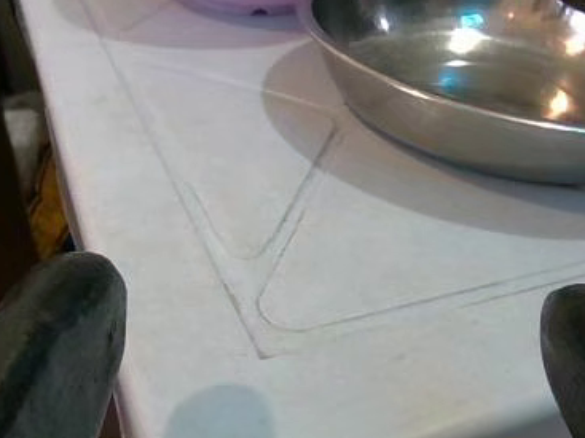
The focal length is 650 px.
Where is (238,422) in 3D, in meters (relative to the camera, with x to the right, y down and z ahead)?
(-0.011, 0.041, 0.127)

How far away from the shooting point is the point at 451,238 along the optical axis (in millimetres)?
180

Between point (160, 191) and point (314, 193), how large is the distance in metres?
0.046

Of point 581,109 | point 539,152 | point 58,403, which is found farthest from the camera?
point 581,109

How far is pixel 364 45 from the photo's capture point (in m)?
0.272

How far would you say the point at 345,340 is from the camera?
0.147 metres

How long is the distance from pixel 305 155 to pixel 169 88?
0.069 meters

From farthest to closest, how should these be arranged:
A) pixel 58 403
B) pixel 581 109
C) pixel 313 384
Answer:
1. pixel 581 109
2. pixel 313 384
3. pixel 58 403

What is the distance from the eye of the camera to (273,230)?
7.12 inches

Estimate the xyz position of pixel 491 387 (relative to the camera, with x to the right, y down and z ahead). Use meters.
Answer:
(0.043, 0.036, 0.136)

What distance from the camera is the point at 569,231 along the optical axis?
0.608 feet

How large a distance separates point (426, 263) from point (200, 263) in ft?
0.195

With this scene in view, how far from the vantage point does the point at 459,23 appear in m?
0.284

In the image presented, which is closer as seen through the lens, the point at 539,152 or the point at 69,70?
the point at 539,152

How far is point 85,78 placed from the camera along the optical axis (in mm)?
256

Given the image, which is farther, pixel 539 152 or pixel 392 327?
pixel 539 152

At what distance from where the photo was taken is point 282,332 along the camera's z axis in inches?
5.84

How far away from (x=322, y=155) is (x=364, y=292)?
0.218 ft

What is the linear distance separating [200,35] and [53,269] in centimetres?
22.0

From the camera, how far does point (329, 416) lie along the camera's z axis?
0.129 m

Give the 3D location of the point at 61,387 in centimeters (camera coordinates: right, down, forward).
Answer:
(-2.7, 1.9, 7.3)

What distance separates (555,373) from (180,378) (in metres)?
0.076
